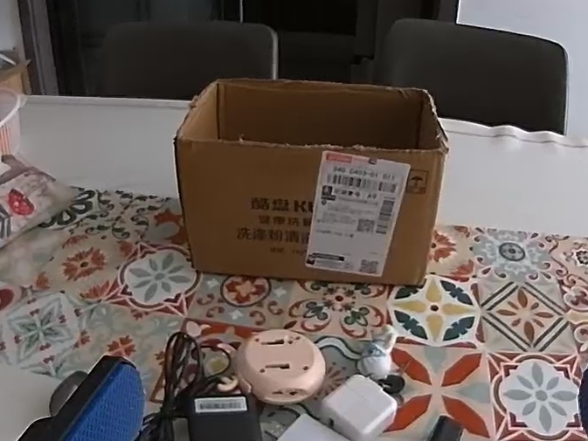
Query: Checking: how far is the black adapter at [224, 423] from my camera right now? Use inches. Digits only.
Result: 14.0
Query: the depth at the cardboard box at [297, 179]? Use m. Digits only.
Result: 0.459
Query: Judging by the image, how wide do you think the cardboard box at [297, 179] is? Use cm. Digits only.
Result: 23.1
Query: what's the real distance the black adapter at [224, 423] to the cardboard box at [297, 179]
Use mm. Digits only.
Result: 211
